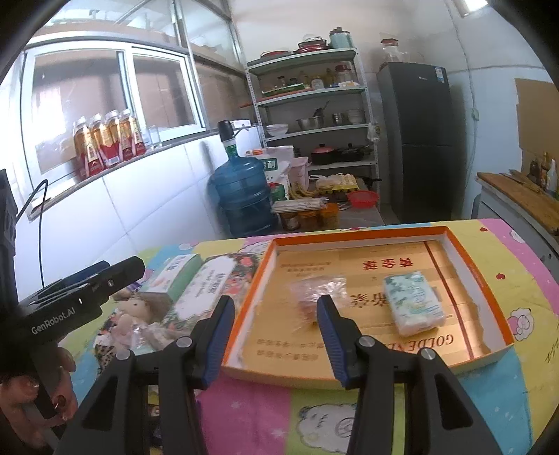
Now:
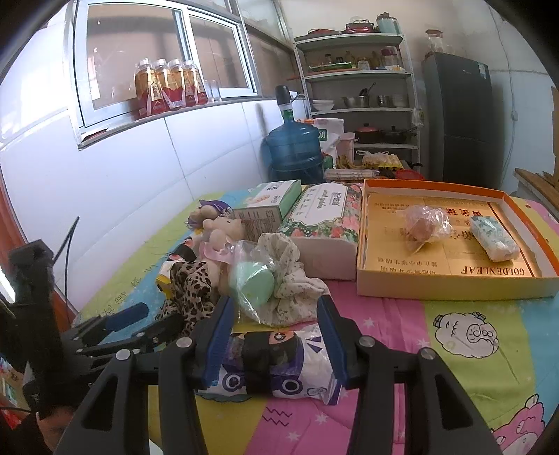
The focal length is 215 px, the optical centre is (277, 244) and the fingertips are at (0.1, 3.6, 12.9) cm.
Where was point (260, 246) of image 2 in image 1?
[144, 337]
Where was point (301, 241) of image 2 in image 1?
[173, 335]
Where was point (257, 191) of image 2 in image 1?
[160, 270]
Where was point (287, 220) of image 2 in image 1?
[171, 309]
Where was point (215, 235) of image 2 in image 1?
[122, 320]
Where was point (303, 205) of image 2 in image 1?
[187, 291]
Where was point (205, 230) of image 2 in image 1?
[120, 310]
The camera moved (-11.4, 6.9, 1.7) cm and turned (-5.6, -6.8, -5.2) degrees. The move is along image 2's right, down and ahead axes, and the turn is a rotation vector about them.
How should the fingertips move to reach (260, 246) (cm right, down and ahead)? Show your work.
Match in image 1: (144, 337)
Lens distortion: too large to triangulate
Depth by eye ≈ 19.8 cm
Right of the camera = (x - centre x) × depth / focal length = (260 - 277) × 19.8 / 215 = -1.6 cm
Down from the camera = (y - centre y) × depth / focal length = (246 - 244) × 19.8 / 215 = 0.2 cm
From the fingertips = (right, down, depth) - fingertips = (-1.6, 0.2, 19.8) - (0.1, 3.6, 12.9) = (-1.7, -3.4, 6.9) cm
Would closing now pinch that exact spot? no
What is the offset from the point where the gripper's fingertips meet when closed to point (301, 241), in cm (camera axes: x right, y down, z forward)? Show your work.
Match in image 1: (173, 335)
Lens distortion: too large to triangulate
Depth by eye ≈ 20.0 cm
Right of the camera = (x - centre x) × depth / focal length = (301 - 277) × 20.0 / 215 = 2.2 cm
Down from the camera = (y - centre y) × depth / focal length = (241 - 244) × 20.0 / 215 = -0.3 cm
From the fingertips = (right, down, depth) - fingertips = (2.2, -0.3, 20.0) - (0.1, 3.6, 12.9) = (2.1, -3.9, 7.1) cm
Would closing now pinch that exact spot? no
